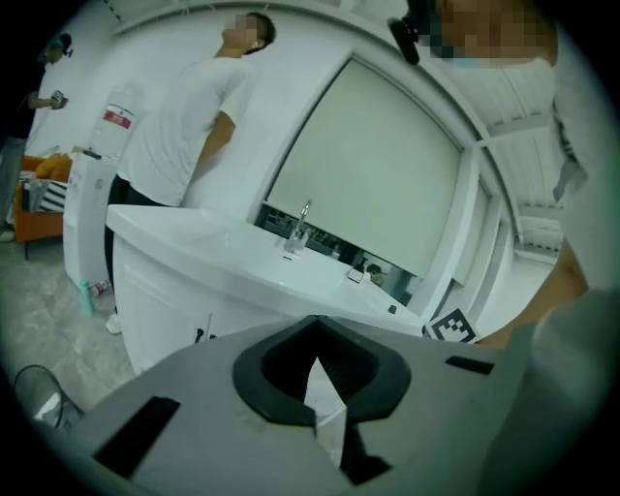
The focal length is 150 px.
[INFO] pixel (x=418, y=284) camera distance (millimetres): 1214
[INFO] farther from viewpoint pixel (x=407, y=297) vs pixel (x=309, y=216): pixel (x=407, y=297)
[INFO] real distance pixel (x=366, y=217) to pixel (x=407, y=297) (millimetres): 1100
[INFO] viewer distance to pixel (x=415, y=204) (millimetres): 1035
[INFO] pixel (x=366, y=217) depth from viewpoint (millimetres): 976
[INFO] pixel (x=410, y=141) camera range (millimetres): 940
[INFO] pixel (x=337, y=250) distance from viewpoint (millimetres): 1394
